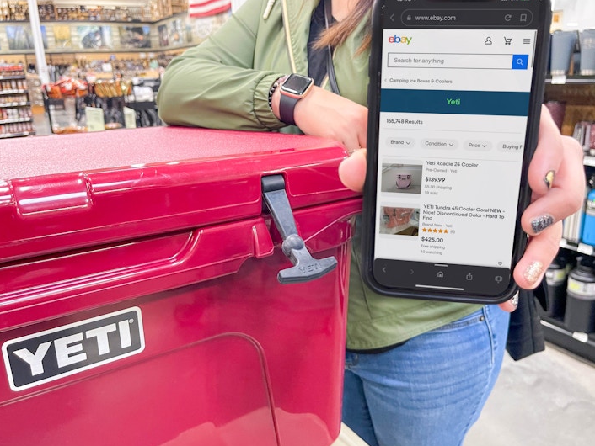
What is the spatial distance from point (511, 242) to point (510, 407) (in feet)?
6.44

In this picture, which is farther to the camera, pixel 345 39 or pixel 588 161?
pixel 588 161

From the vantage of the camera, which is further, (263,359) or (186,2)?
(186,2)

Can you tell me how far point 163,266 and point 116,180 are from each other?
0.07m

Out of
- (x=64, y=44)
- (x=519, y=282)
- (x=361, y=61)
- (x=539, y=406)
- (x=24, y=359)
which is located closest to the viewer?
(x=24, y=359)

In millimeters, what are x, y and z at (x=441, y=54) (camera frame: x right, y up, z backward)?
(121, 142, -437)

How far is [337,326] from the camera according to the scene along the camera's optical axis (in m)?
0.51

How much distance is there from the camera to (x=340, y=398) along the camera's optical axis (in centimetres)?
54

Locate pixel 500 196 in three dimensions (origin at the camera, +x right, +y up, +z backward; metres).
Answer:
(0.18, 0.02, -0.45)

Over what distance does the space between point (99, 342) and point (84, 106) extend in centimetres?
273

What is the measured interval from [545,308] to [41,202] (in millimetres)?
567

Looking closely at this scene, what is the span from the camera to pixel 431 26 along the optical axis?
0.43m

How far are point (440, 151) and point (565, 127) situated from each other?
2.74 m

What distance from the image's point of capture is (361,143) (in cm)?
53

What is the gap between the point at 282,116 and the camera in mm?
599

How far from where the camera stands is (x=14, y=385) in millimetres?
355

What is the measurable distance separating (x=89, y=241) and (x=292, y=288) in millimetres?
183

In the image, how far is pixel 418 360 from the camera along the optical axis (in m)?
0.63

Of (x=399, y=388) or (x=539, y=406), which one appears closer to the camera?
(x=399, y=388)

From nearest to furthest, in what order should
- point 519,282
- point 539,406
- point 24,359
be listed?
point 24,359 < point 519,282 < point 539,406

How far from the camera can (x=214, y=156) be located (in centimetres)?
42

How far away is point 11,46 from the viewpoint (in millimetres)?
6724

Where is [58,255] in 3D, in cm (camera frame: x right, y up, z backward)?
(-16, -2, -35)
